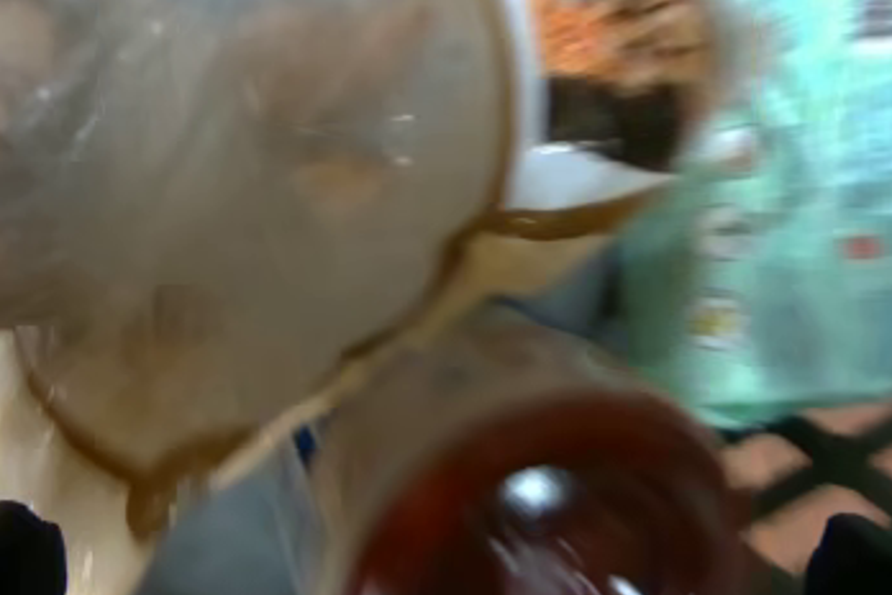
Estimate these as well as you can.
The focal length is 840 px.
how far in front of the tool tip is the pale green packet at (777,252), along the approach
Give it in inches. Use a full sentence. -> The fingertips would draw level with the pale green packet after a forward move of 3.6 inches.
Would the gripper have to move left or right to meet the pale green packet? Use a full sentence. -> To grasp the pale green packet, the jaws have to slide right.
